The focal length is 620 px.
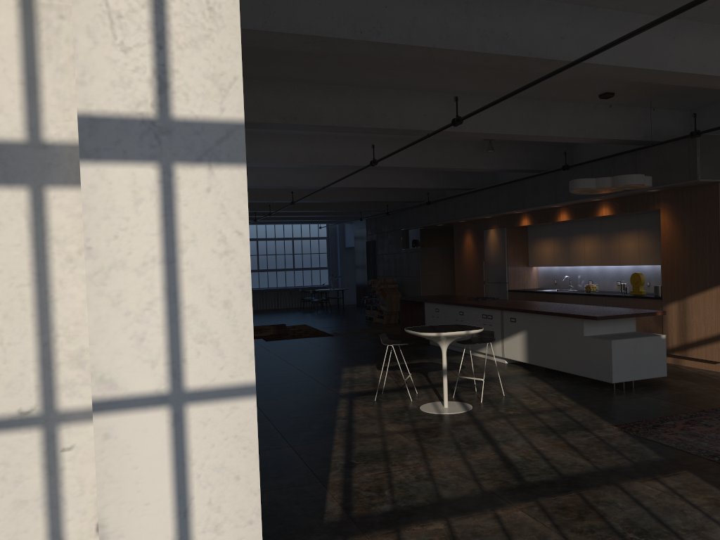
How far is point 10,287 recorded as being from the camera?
1.59 m

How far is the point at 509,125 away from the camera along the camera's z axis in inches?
340

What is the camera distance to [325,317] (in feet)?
68.7

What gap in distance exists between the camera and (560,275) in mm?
13477

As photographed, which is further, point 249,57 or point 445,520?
point 249,57

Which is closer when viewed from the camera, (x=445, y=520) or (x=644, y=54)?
(x=445, y=520)

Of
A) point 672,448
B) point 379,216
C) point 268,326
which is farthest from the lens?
point 379,216

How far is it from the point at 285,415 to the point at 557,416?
310cm

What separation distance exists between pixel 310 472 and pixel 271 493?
0.53 m

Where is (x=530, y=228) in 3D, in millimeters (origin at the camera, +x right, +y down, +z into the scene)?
(3241, -1249, 14021)

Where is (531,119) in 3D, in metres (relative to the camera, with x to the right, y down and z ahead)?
(2.04, -2.30, 8.76)

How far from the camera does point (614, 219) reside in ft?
37.8

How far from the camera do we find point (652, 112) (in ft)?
31.3

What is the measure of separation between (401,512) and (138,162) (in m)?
3.43

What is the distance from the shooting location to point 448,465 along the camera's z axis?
529cm

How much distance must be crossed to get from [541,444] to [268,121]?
4757 millimetres

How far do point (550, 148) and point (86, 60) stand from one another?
1173 centimetres

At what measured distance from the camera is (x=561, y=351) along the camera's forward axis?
29.1 feet

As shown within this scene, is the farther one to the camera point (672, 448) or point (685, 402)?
point (685, 402)

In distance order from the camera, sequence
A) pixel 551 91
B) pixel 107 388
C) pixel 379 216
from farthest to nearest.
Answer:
pixel 379 216, pixel 551 91, pixel 107 388

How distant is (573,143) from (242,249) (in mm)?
11715

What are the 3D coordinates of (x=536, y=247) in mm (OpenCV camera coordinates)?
(3338, -794, 13831)

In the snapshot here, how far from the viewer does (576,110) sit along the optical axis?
9.03 meters
